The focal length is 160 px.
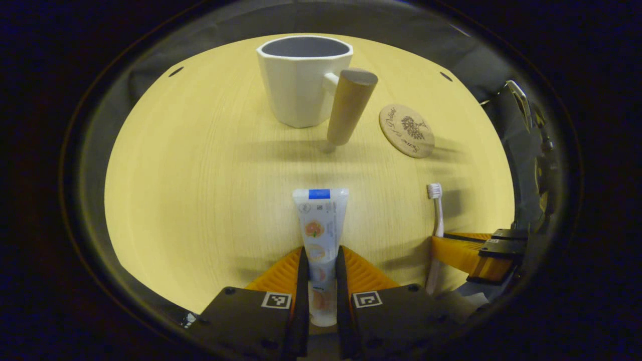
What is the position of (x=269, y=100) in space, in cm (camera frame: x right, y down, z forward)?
(-5.4, -9.9, 14.1)

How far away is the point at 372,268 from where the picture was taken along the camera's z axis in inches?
3.99

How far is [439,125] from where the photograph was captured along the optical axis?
207 mm

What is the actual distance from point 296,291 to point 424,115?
1.017ft

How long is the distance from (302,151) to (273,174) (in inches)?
1.66

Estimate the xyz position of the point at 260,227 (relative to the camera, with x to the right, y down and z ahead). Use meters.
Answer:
(-0.060, 0.050, 0.145)

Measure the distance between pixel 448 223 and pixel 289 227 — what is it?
8.31 inches

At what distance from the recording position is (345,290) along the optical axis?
76mm

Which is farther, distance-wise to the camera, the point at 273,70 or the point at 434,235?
the point at 434,235

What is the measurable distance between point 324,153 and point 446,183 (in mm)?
183

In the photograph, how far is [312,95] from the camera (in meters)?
0.118

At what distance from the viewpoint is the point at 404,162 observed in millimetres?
179

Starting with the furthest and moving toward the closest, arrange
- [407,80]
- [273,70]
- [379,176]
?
1. [407,80]
2. [379,176]
3. [273,70]

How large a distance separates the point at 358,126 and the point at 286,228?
158 mm

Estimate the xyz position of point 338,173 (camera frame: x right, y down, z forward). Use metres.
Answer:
(0.018, -0.012, 0.166)

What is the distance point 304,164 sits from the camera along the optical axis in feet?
0.540

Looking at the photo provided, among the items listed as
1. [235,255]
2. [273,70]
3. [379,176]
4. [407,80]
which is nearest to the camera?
[273,70]

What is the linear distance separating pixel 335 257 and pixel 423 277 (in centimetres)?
14.8

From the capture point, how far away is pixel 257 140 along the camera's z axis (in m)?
0.166

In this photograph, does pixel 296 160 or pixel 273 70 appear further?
pixel 296 160

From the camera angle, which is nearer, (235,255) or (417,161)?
(235,255)

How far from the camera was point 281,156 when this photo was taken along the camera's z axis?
16.4 cm

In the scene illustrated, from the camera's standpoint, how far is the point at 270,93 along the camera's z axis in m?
0.124
